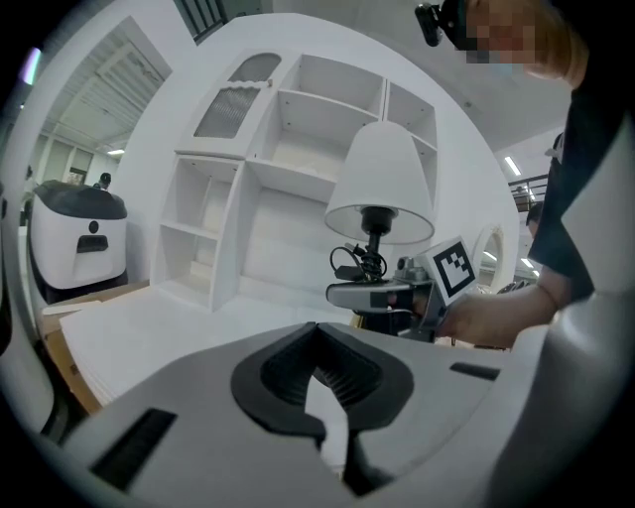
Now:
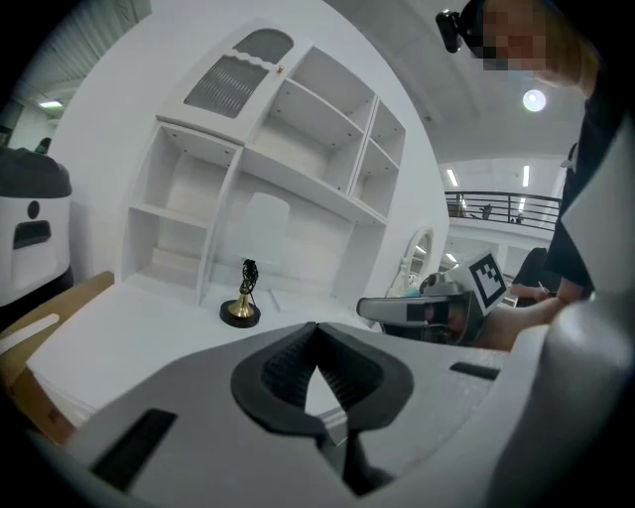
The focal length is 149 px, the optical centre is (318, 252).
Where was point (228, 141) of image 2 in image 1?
[231, 159]
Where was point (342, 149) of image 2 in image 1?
hidden
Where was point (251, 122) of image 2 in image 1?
[248, 137]
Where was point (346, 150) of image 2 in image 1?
hidden
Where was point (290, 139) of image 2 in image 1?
[306, 147]
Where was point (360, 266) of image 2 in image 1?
hidden
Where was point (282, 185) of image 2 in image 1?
[301, 193]
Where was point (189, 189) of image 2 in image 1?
[218, 208]
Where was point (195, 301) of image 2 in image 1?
[208, 305]
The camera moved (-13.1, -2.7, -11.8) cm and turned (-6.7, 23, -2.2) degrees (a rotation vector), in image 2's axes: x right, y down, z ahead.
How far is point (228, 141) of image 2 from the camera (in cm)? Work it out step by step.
Match in image 1: (231, 159)
Lens distortion: too large to triangulate
Depth by eye ≈ 33.4 cm
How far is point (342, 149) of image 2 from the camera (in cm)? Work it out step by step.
Match in image 1: hidden, so can't triangulate
Depth by eye ≈ 65.5 cm
